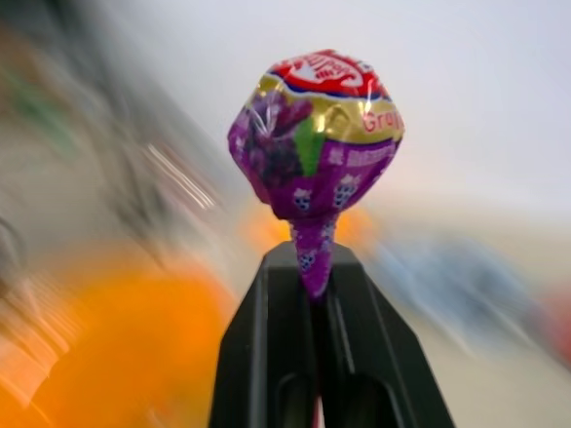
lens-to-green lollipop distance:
not found
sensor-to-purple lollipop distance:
6cm
